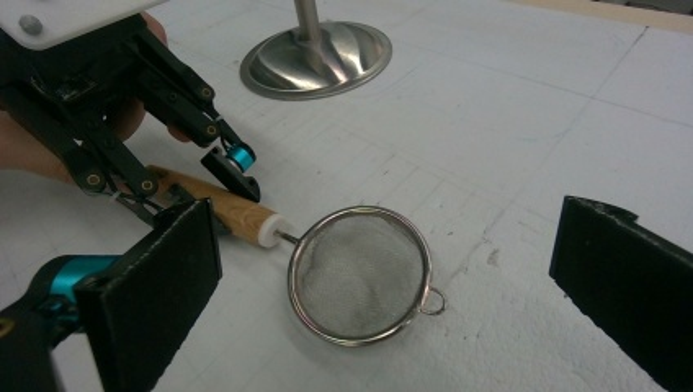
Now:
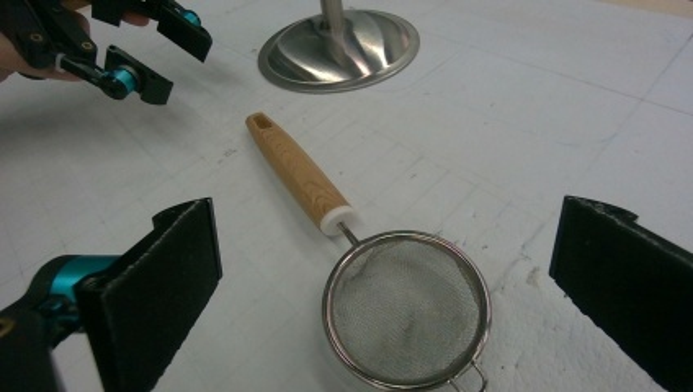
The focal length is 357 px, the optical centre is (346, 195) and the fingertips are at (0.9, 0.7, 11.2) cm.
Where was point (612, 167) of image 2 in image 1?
[565, 158]
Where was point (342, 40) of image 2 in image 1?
[320, 50]
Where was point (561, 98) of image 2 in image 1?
[520, 98]
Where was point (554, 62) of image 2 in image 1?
[515, 66]
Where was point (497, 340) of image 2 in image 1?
[460, 314]
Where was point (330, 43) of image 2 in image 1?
[309, 53]
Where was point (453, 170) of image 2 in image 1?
[422, 166]
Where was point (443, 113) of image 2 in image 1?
[414, 115]
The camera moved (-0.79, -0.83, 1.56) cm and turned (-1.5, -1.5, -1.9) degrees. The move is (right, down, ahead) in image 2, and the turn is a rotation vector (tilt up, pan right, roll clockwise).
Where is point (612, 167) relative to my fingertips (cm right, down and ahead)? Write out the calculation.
In image 1: (565, 158)
Lens distortion: small
Corrected for the turn = (565, 158) rotated by (1.5, 1.5, 1.9) degrees = (580, 155)
Parallax in x = 580 − 612 = -32 px
Pixels from centre = 580 − 346 = 234 px
Depth = (focal length × move right − pixels from centre × move ahead) / parallax = (357 × (-0.79) − 234 × 1.56) / (-32) = (-282.03 − 365.04) / (-32) = -647.07 / (-32) = 20.2 cm
Right of the camera = (x − centre x) × depth / focal length = (612 − 346) × 20.2 / 357 = 15.1 cm
Down from the camera = (y − centre y) × depth / focal length = (167 − 195) × 20.2 / 357 = -1.6 cm
From the fingertips = (right, down, depth) − fingertips = (15.1, -1.6, 20.2) − (0.9, 0.7, 11.2) = (14.2, -2.3, 9.0) cm
Between the fingers? no
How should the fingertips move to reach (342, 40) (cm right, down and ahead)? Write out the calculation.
In image 1: (320, 50)
Lens distortion: small
Corrected for the turn = (320, 50) rotated by (1.5, 1.5, 1.9) degrees = (334, 39)
Parallax in x = 334 − 342 = -8 px, too small to triangulate
Estimated depth ≈ 31.5 cm
Right of the camera = (x − centre x) × depth / focal length = (342 − 346) × 31.5 / 357 = -0.4 cm
Down from the camera = (y − centre y) × depth / focal length = (40 − 195) × 31.5 / 357 = -13.7 cm
From the fingertips = (right, down, depth) − fingertips = (-0.4, -13.7, 31.5) − (0.9, 0.7, 11.2) = (-1.3, -14.4, 20.3) cm
Between the fingers? no
